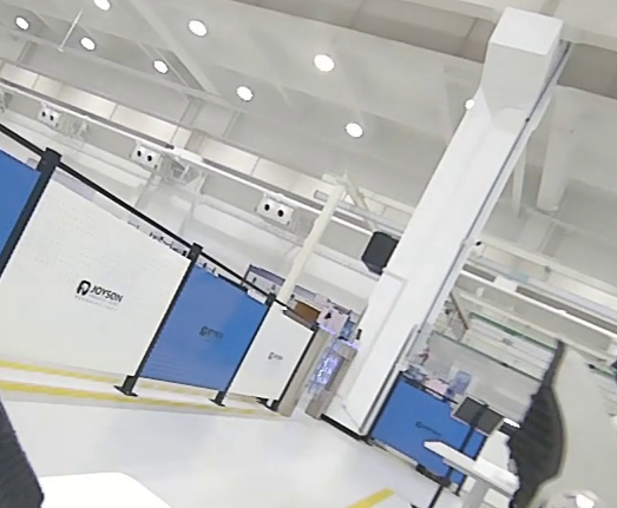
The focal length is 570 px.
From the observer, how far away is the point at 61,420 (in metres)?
2.622

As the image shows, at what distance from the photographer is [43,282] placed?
9.344ft

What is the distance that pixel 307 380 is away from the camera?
581.1 centimetres

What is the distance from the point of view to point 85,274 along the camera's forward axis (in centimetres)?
309.4

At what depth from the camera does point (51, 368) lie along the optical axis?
122.37 inches

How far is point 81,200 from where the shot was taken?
2.892m

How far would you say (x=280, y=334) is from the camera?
5.350m

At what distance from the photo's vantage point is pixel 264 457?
3.893 metres
